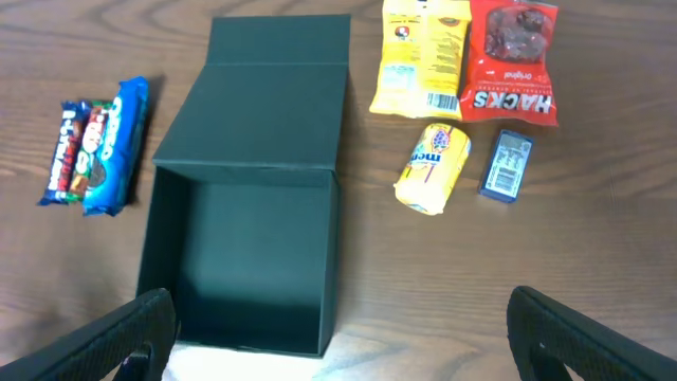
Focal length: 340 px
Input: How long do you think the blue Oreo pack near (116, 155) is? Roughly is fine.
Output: 18 cm
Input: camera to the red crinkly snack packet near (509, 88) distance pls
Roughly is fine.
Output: 40 cm
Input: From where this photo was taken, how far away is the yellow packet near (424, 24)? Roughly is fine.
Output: 43 cm
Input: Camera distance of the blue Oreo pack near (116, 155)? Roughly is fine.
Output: 42 cm
